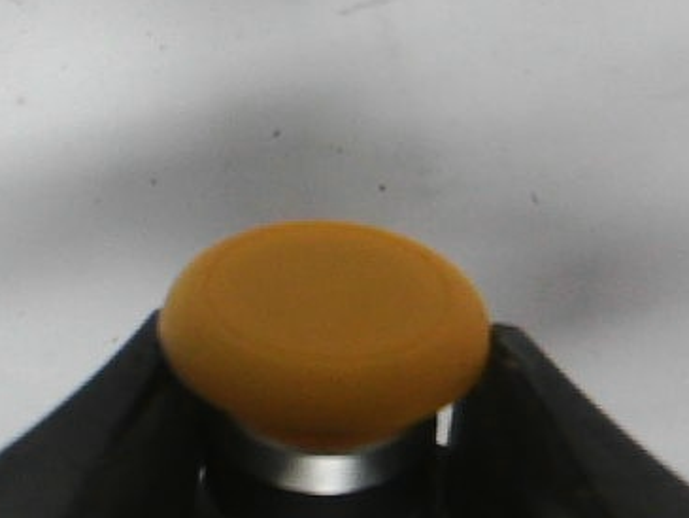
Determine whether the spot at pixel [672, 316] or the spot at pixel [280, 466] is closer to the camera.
spot at pixel [280, 466]
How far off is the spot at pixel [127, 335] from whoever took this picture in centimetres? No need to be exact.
19
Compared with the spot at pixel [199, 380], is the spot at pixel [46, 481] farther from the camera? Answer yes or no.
No.
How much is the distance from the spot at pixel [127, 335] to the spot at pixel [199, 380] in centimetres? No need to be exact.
9
